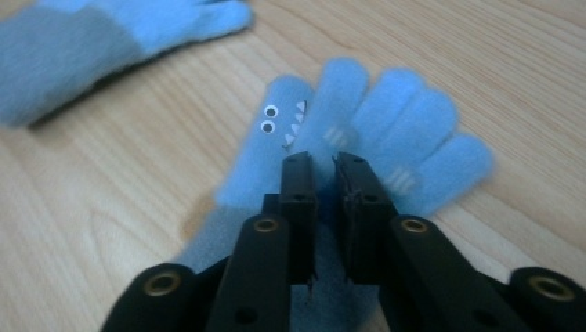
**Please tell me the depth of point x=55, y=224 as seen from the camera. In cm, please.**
11.2

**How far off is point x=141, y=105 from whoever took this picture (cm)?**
13.2

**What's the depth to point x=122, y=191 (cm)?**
11.7

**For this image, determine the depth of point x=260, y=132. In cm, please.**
10.7

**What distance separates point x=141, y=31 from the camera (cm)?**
13.4

